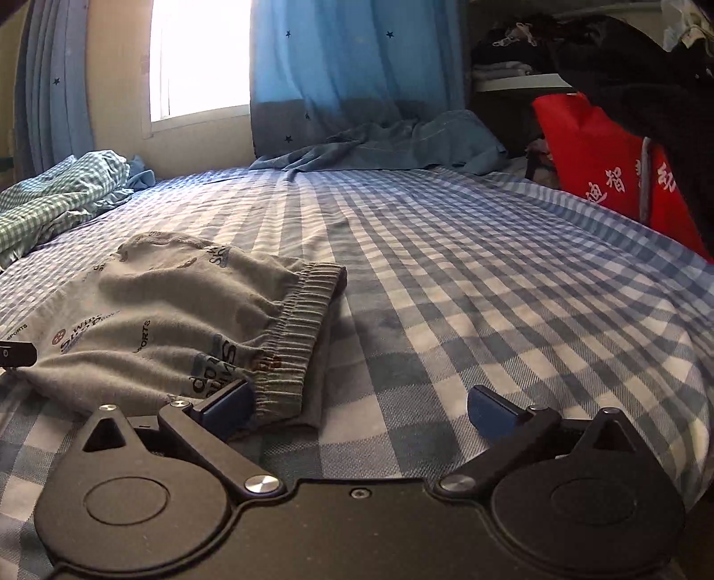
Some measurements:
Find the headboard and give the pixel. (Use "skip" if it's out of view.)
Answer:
skip
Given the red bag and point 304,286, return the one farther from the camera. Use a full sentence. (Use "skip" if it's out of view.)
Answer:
In terms of distance to the camera, between the red bag and point 304,286 the larger belongs to the red bag.
